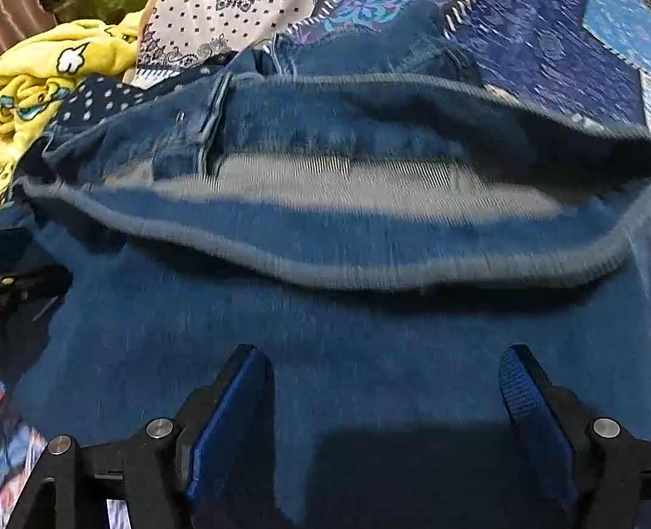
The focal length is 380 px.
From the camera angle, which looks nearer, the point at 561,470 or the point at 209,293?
the point at 561,470

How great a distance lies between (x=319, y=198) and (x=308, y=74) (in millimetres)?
95

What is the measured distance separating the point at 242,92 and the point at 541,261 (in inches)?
5.85

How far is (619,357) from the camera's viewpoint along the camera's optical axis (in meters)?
0.096

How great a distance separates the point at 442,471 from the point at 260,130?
153mm

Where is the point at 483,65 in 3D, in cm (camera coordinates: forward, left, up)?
(25.1, -12.0, 15.8)

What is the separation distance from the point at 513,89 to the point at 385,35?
0.380 ft

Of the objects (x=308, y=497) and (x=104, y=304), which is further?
(x=104, y=304)

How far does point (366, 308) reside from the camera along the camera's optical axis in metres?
0.126

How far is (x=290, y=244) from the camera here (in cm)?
13.6

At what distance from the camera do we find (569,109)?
0.236m

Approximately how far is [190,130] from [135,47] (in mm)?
378

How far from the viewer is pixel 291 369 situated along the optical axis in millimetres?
122

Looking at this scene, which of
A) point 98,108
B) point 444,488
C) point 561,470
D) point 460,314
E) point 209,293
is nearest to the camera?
point 561,470

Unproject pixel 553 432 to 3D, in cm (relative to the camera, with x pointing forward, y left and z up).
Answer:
(6.6, -4.8, -3.7)

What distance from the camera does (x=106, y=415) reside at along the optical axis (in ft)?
0.411

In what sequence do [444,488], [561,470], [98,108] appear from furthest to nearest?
1. [98,108]
2. [444,488]
3. [561,470]

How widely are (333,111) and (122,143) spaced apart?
0.125 meters

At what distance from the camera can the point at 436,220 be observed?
13.3 centimetres

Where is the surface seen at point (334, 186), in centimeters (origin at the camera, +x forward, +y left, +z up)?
(15.0, -0.3, 3.1)

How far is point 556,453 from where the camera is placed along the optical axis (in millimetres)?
62

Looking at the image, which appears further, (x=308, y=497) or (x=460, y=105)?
(x=460, y=105)

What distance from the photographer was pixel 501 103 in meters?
0.124
